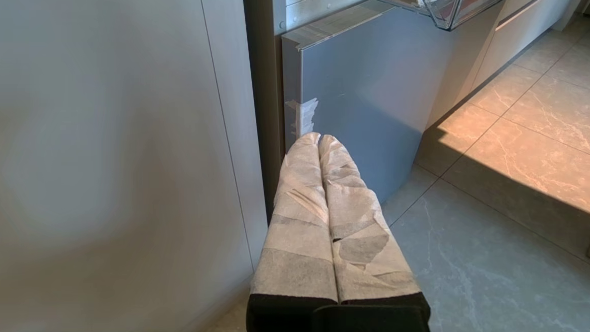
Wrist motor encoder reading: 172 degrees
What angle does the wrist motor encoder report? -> 172 degrees
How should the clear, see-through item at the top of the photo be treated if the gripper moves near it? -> Move slowly and avoid knocking it.
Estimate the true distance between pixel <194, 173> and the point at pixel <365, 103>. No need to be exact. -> 15 inches
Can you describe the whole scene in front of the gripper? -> The gripper's two fingers, wrapped in pale beige material, point towards a grey-blue panel with a worn patch on its edge. A large smooth grey panel fills the left side, and a clear item is partly visible at the top. On the right, warm light falls across part of the room.
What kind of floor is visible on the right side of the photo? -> It is a floor of large grey tiles with pale veins.
